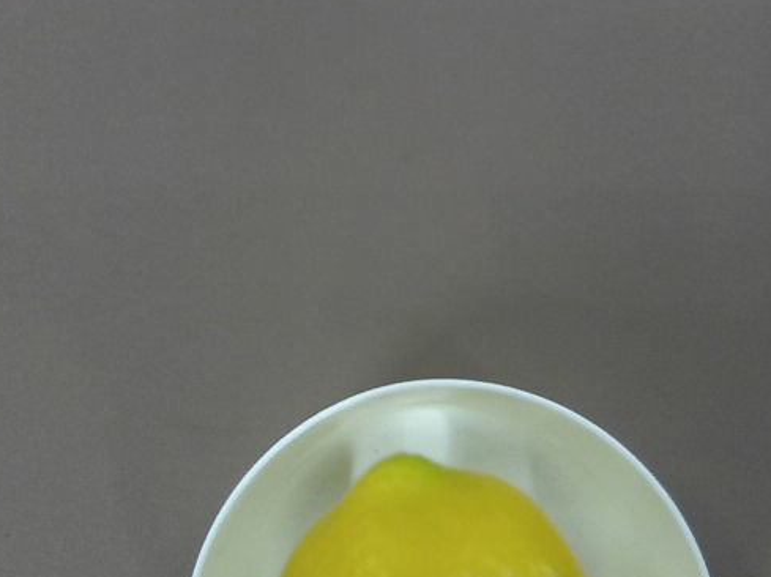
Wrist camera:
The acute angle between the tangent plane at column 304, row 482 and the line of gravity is 62°.
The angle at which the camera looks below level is 87°.
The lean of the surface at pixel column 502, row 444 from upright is 79°.
